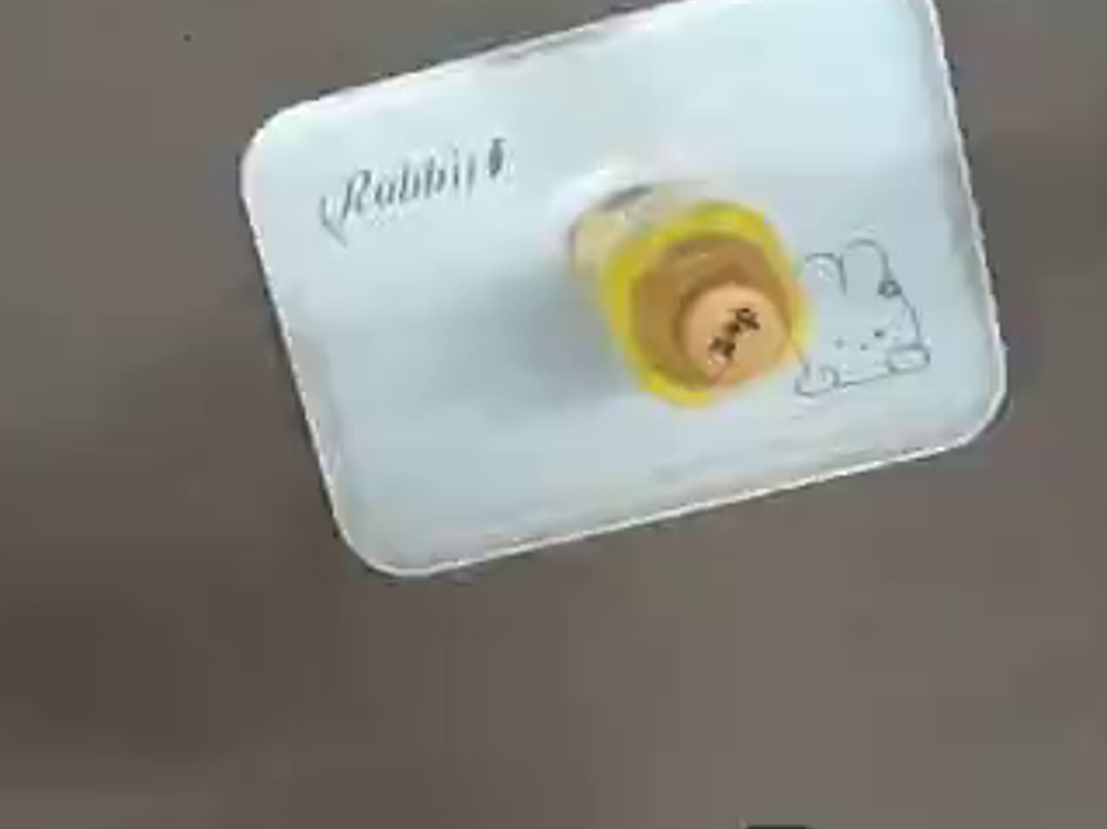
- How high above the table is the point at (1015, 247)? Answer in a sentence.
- Its height is 0.0cm.
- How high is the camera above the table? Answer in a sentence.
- It's 59.9cm up.
